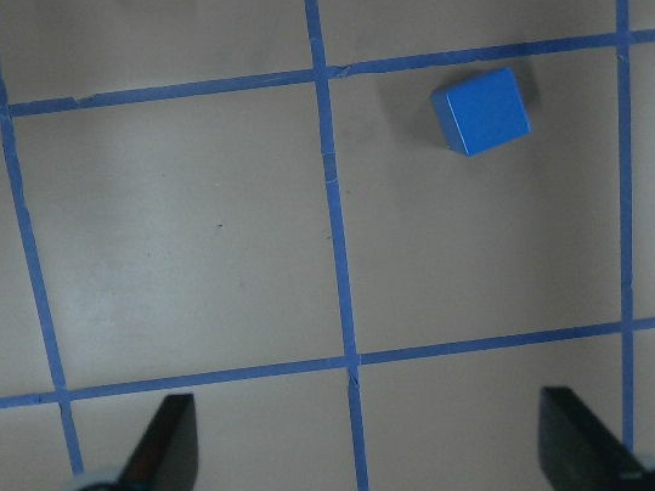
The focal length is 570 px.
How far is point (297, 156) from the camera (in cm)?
44.8
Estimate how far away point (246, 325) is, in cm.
47.2
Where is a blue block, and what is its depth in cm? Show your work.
Location: (480, 111)
Edge pixels: (470, 80), (493, 147)
Apparent size = √((493 - 470)² + (147 - 80)²) = 71 px
Physical size ≈ 5.0 cm
Distance = focal length × physical size / apparent size = 570 × 5.0 / 71 = 40.1 cm
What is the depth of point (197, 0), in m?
0.424
